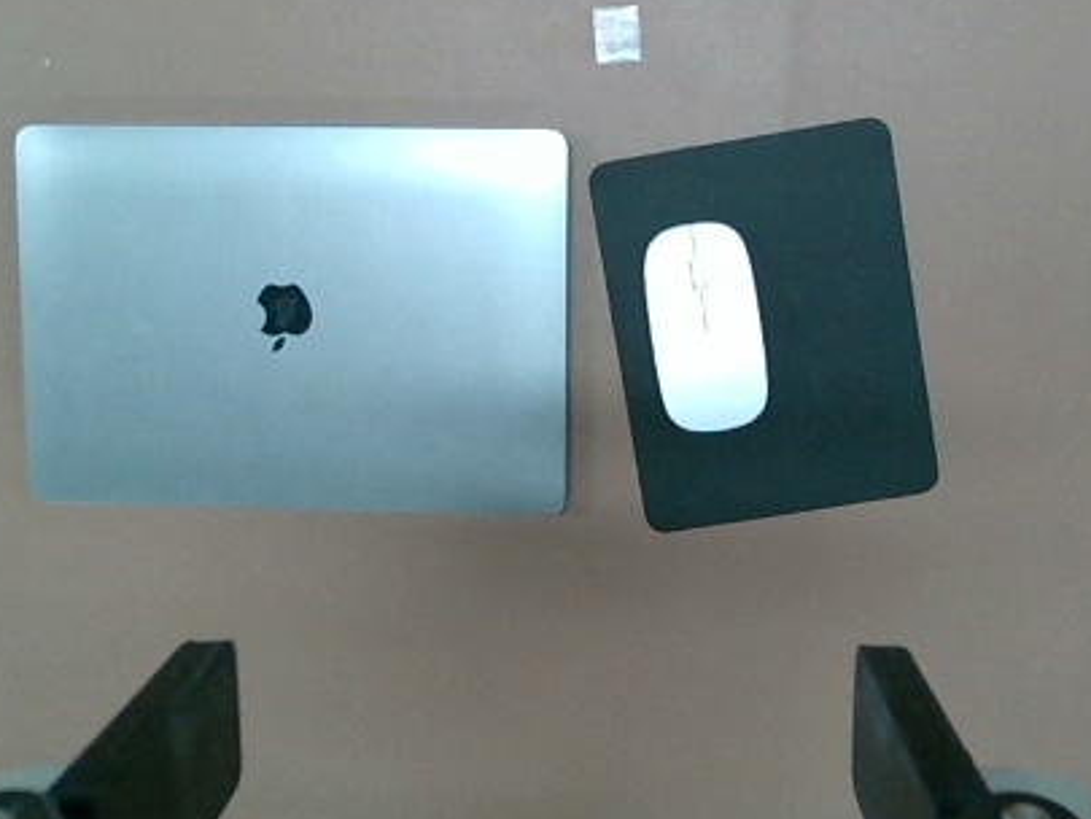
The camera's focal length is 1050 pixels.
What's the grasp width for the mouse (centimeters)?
5.9 centimetres

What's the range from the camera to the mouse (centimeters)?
56.2 centimetres

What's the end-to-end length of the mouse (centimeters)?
11.1 centimetres

